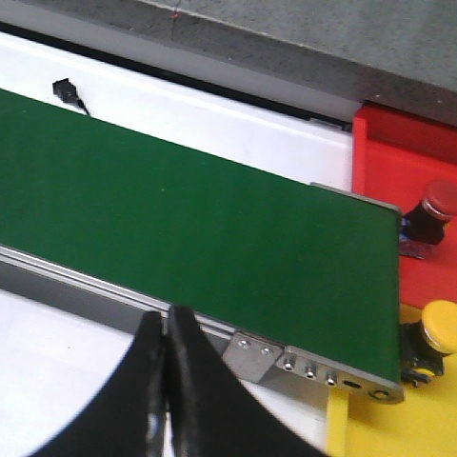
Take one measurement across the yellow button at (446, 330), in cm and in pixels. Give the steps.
Actual span ≈ 3.5 cm
Opposite edges: (446, 301), (446, 352)
Apparent span = 352 - 301 = 51 px
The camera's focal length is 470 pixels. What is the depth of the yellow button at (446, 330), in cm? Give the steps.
Depth = focal length × actual span / apparent span = 470 × 3.5 / 51 = 32.3 cm
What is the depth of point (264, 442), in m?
0.062
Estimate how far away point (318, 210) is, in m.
0.378
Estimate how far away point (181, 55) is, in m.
0.542
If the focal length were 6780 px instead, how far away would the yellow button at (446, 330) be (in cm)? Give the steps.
Depth = focal length × actual span / apparent span = 6780 × 3.5 / 51 = 465.3 cm
